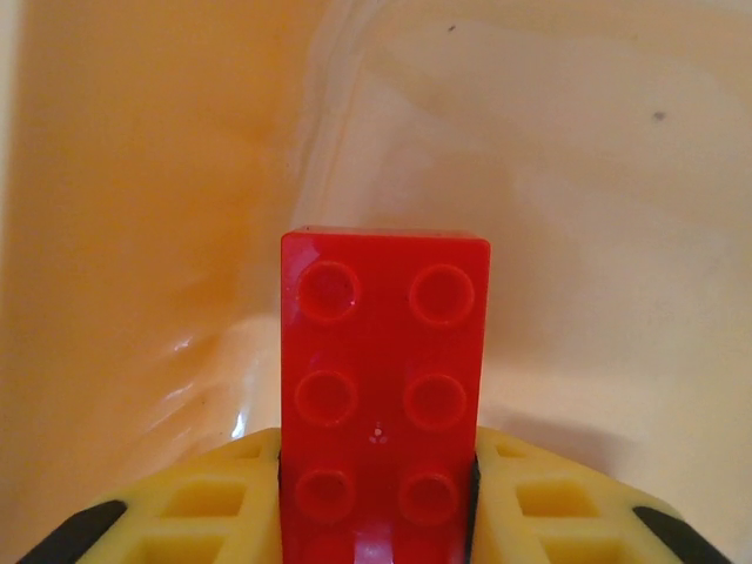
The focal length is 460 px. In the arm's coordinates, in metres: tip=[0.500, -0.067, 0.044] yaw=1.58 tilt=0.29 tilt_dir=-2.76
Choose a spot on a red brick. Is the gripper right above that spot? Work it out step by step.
Red brick: pixel (387, 353)
Going straight down, the gripper lands at: (376, 454)
Gap right in the picture ≈ 0.004 m
Gap up in the picture ≈ 0.028 m
Picture right, in the arm's axes = (cos(yaw), sin(yaw)) = (cos(1.58), sin(1.58)) = (-0.009, 1.000)
Picture up, in the arm's axes = (-sin(yaw), cos(yaw)) = (-1.000, -0.009)
Move = gap right × picture right + gap up × picture up = 0.004 × (-0.009, 1.000) + 0.028 × (-1.000, -0.009) = (-0.028, 0.004) m
Goal = tip + move = (0.500, -0.067) + (-0.028, 0.004) = (0.472, -0.063) m
Distance to move = √((-0.028)² + 0.004²) = 0.028 m
Lined up (within 0.02 m)? 0.028 ≥ 0.02, so no
